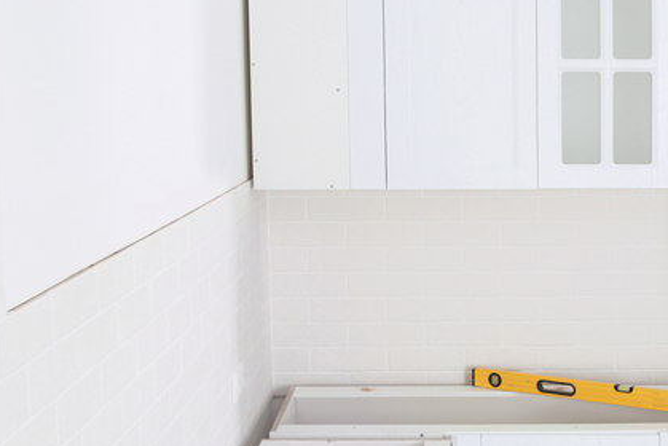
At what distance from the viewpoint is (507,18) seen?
333cm

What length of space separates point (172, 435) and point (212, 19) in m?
0.98

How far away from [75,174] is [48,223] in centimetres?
13

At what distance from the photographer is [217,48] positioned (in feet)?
9.80

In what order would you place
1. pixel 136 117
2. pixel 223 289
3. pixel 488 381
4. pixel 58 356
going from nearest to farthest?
pixel 58 356 < pixel 136 117 < pixel 223 289 < pixel 488 381

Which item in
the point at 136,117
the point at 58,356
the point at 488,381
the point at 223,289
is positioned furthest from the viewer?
the point at 488,381

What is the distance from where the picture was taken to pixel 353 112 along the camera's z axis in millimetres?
3384

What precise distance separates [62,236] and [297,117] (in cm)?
169

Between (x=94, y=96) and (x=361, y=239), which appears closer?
(x=94, y=96)

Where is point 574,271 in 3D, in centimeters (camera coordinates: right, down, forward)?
(72, 15, 379)

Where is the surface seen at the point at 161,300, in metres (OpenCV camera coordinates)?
(-0.31, 0.14, 2.40)

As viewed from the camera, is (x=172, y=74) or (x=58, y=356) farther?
(x=172, y=74)

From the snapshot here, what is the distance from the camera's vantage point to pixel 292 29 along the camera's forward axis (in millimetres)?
3373

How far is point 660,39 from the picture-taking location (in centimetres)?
331

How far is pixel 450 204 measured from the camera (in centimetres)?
381

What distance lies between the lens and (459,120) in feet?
11.0

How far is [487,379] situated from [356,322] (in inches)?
17.0

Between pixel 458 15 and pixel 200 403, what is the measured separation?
4.11 feet

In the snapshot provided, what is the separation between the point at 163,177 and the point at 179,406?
0.46m

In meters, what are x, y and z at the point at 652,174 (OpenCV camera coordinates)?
(0.85, -0.13, 3.34)

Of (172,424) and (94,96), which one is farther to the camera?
(172,424)

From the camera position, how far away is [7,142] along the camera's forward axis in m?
1.54

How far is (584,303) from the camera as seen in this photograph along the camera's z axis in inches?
150
